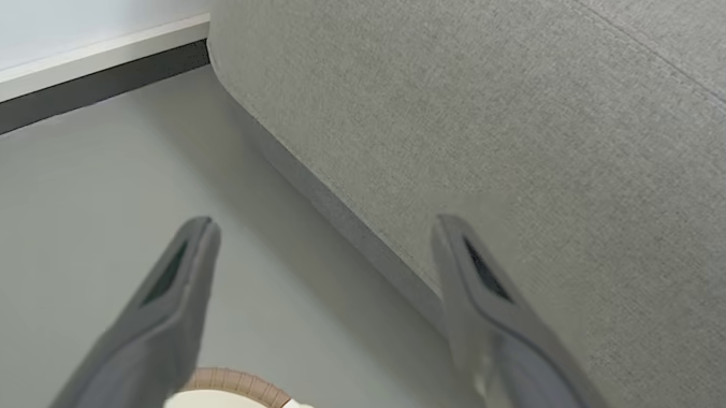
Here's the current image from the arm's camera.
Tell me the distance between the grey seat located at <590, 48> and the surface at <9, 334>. 460 mm
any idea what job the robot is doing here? It's not clear from this one frame; the gripper is just open above the floor with a round, brown-rimmed item partly in view.
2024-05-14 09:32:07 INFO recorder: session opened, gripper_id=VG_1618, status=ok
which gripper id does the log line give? The log gives the gripper id as VG_1618.
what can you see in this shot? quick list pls A large grey fabric-covered piece, a grey floor, a wall with a pale and dark strip along its base, the two gripper fingers, and part of a round cream item with a brown rim.
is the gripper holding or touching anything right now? nothing that I can see
